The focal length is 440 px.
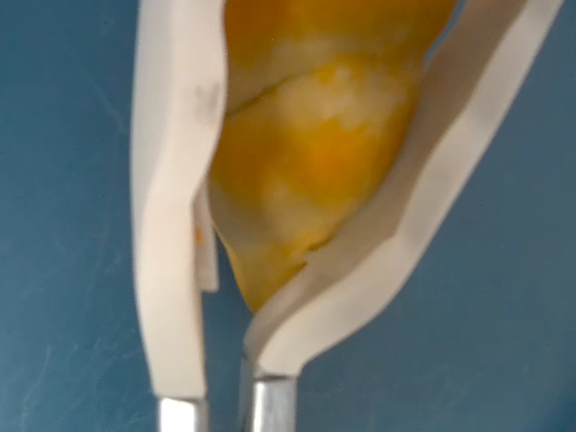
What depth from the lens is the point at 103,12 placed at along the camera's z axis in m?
0.094

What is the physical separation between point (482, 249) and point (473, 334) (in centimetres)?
2.7

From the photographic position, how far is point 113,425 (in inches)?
3.98

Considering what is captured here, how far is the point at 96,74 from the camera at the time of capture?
94 millimetres

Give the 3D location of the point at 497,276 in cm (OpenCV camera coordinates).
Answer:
(6.7, 2.0, 15.4)

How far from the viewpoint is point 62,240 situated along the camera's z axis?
0.093 m

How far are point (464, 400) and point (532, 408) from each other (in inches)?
1.43

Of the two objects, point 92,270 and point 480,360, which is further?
point 480,360

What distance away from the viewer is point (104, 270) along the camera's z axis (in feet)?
0.320

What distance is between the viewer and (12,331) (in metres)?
0.090

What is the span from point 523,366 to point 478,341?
26 millimetres

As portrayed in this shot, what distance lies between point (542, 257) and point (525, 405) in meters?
0.053

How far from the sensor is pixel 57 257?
3.66 inches

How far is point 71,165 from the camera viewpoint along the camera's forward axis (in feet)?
0.305

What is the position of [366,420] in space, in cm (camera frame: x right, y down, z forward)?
(2.4, 6.1, 13.6)
